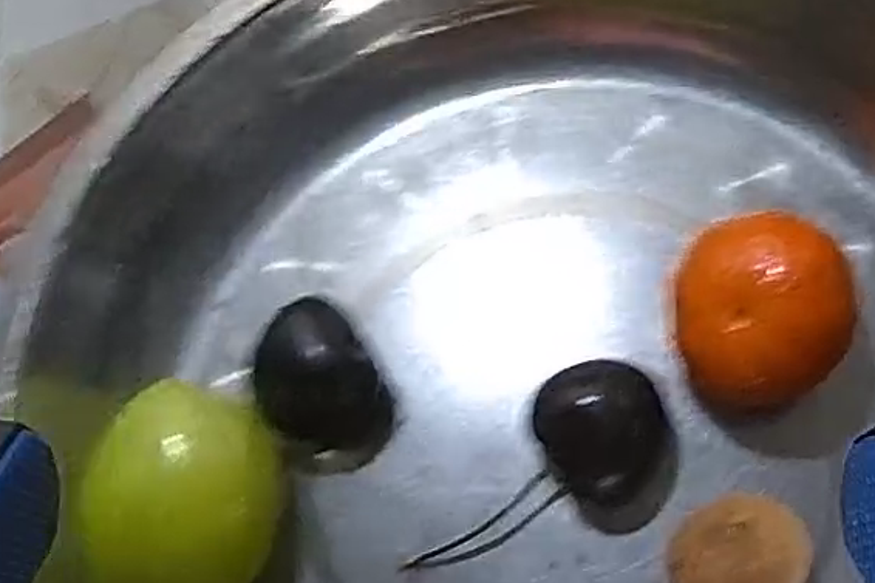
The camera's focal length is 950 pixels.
If the picture were rotated 90 degrees clockwise, would the dark cherry at pixel x=597, y=421 appear below or above the orange at pixel x=759, y=288? above
Reading the picture as a north-up map, is the orange at pixel x=759, y=288 further north than the dark cherry at pixel x=597, y=421? yes
If one person said the dark cherry at pixel x=597, y=421 is left of the orange at pixel x=759, y=288 and another said the orange at pixel x=759, y=288 is left of the dark cherry at pixel x=597, y=421, which claim would be wrong, the second claim or the first claim? the second claim
